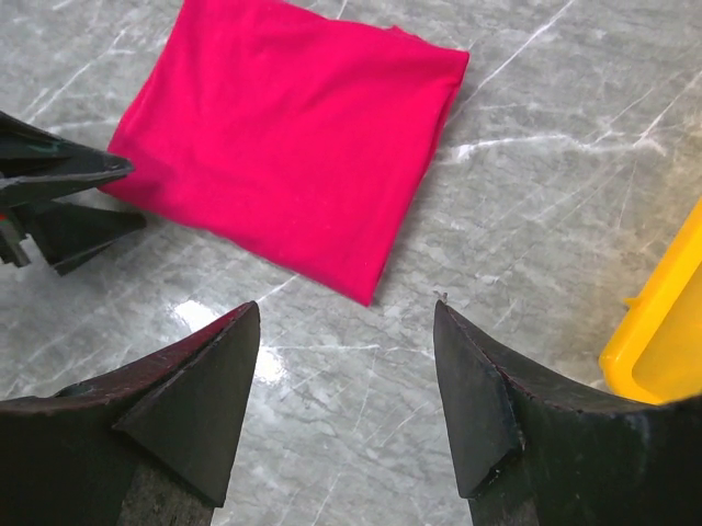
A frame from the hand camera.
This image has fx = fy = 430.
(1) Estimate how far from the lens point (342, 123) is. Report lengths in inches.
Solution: The camera is 13.8in from point (342, 123).
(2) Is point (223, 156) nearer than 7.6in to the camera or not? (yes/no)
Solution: no
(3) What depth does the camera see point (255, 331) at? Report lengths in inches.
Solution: Close to 5.8in.
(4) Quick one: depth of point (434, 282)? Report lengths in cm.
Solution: Approximately 33.8cm.
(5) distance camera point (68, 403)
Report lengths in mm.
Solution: I'd estimate 64mm.
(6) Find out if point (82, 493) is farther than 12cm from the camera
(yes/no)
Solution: no
